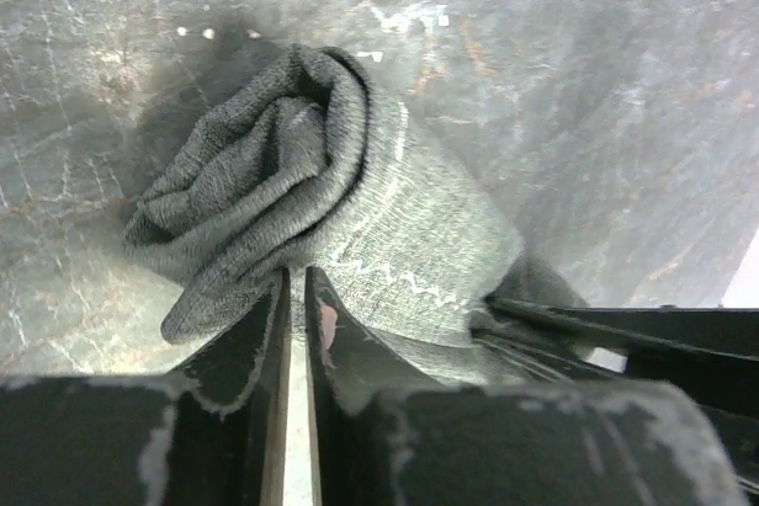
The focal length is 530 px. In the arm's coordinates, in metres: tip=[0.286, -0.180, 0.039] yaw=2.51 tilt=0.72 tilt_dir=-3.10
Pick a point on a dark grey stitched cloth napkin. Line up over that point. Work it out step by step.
Dark grey stitched cloth napkin: pixel (307, 180)
Spot straight below the gripper: (240, 234)
Offset right in the picture ≈ 0.003 m
Offset up in the picture ≈ 0.030 m
Picture right, in the arm's axes = (cos(yaw), sin(yaw)) = (cos(2.51), sin(2.51)) = (-0.807, 0.590)
Picture up, in the arm's axes = (-sin(yaw), cos(yaw)) = (-0.590, -0.807)
Move = offset right × picture right + offset up × picture up = 0.003 × (-0.807, 0.590) + 0.030 × (-0.590, -0.807) = (-0.020, -0.022) m
Goal = tip + move = (0.286, -0.180) + (-0.020, -0.022) = (0.266, -0.202) m
Length of the move = √((-0.020)² + (-0.022)²) = 0.030 m
Lined up already (within 0.02 m)? 0.030 ≥ 0.02, so no
